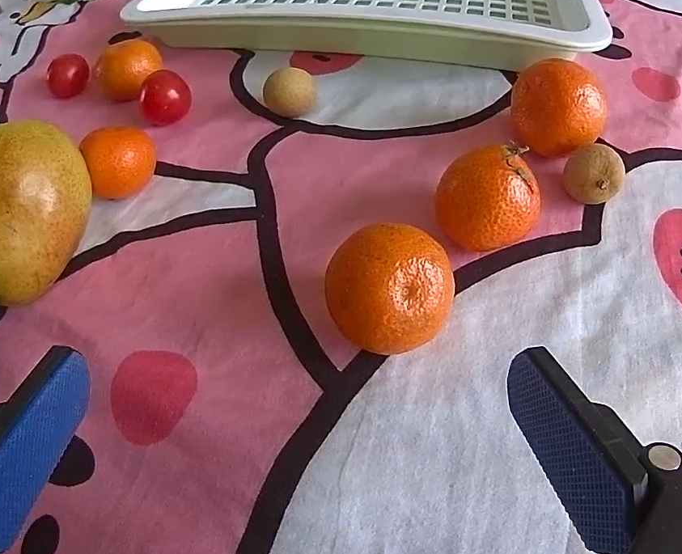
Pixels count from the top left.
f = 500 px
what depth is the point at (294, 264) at 18.4 centimetres
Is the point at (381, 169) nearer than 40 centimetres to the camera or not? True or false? true
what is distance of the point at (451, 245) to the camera 18.4 centimetres
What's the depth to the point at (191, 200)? 20.8 centimetres
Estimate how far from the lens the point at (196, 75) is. 27.6 centimetres
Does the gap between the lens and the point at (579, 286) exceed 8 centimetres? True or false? true
